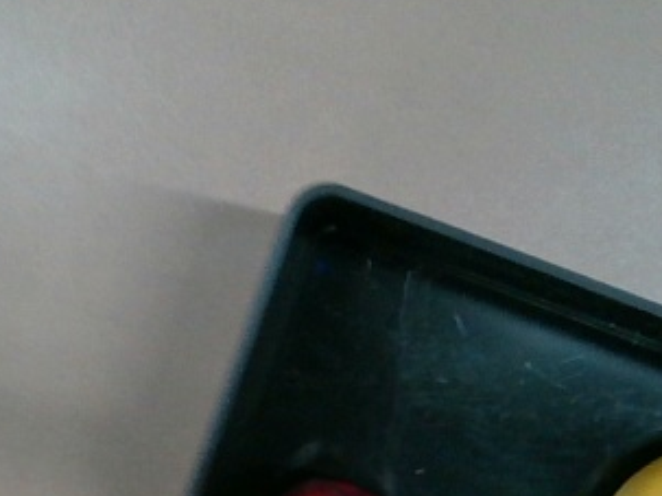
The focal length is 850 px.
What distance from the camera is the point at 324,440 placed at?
38.9cm

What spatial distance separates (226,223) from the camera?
1.274 ft

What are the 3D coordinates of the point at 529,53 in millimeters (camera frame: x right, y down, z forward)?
(86, -83, 389)

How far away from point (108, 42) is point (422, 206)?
6.25 inches

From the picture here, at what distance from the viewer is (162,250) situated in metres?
0.388

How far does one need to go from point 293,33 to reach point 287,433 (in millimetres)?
180

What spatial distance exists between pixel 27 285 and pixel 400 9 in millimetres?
209

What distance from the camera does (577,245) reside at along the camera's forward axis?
0.390 metres

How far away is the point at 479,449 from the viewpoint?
1.279 feet

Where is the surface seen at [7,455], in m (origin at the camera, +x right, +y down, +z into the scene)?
(-0.155, 0.099, 0.388)

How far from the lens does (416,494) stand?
390 millimetres

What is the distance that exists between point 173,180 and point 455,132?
12.8 cm

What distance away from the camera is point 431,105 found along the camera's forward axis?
0.389 metres

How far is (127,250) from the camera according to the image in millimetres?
388

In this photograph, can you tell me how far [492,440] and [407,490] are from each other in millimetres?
46

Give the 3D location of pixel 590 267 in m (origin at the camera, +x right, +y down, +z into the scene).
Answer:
(0.116, 0.010, 0.390)

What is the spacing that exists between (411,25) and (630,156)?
0.367 feet

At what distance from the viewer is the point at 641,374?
390 millimetres
